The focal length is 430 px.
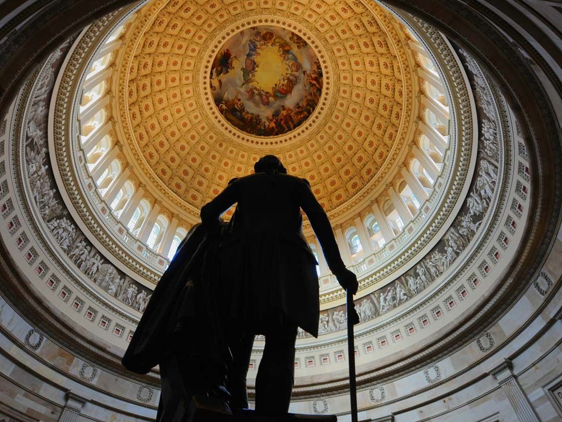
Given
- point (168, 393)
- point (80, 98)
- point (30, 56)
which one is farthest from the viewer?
point (80, 98)

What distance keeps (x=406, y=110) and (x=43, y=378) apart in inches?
825

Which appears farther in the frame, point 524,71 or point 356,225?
point 356,225

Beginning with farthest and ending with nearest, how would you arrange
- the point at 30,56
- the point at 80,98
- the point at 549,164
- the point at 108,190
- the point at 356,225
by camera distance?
the point at 356,225 → the point at 108,190 → the point at 80,98 → the point at 549,164 → the point at 30,56

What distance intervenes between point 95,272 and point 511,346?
1483cm

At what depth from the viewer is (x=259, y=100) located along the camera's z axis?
30.2m

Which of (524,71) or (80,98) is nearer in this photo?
(524,71)

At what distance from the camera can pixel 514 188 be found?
13.8m

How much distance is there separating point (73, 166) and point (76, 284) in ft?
15.9

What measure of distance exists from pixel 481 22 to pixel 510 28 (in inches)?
31.9

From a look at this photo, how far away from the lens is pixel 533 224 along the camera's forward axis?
12.2 metres

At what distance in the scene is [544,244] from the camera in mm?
11986

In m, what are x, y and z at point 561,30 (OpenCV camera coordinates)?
(4.38, -2.82, 6.96)

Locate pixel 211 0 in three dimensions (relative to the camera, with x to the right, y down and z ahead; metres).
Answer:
(-4.25, -12.75, 25.90)

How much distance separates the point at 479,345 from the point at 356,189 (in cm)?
1470

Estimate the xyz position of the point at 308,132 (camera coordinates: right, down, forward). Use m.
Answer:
(1.84, -5.42, 29.85)

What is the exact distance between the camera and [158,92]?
2674cm

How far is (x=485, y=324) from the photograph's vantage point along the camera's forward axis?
13.7m

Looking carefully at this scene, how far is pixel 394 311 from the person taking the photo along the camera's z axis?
17.8 meters

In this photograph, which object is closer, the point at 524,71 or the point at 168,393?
the point at 168,393

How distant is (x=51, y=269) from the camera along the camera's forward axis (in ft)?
48.8

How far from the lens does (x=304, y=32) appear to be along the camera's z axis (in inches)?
1081

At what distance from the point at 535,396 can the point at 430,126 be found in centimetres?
1434
